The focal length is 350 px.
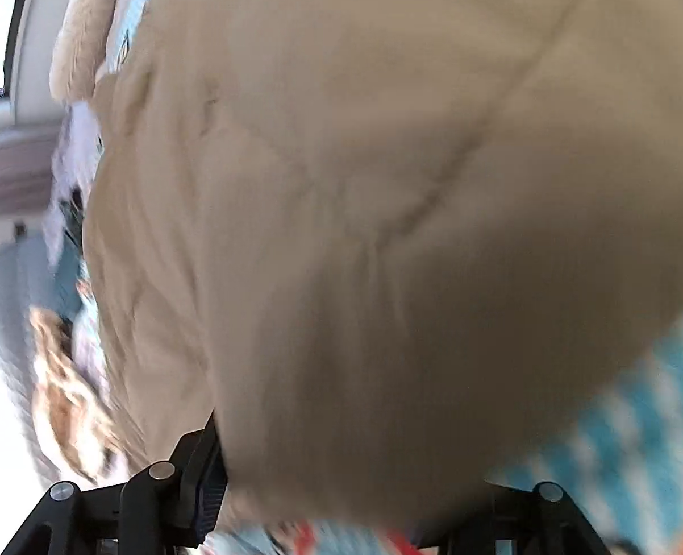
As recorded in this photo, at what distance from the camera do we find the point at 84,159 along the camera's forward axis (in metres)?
0.694

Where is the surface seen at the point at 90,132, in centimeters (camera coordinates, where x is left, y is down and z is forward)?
(59.2, -37.3, 63.4)

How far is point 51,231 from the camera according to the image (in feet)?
3.829

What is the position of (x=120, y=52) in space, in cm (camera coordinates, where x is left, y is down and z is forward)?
(33.6, -37.4, 38.9)

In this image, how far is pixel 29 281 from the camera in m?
1.138

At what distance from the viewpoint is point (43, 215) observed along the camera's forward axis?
5.189 ft

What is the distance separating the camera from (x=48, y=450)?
0.775 meters

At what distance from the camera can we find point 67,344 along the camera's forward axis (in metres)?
0.934

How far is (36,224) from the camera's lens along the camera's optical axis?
1.578 metres

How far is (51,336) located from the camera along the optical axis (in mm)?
890

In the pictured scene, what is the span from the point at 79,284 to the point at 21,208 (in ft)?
4.499

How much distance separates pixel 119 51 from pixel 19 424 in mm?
1452

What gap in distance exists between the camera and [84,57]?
421 mm

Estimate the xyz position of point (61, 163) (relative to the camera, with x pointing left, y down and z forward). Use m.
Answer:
(1.191, -0.540, 1.099)
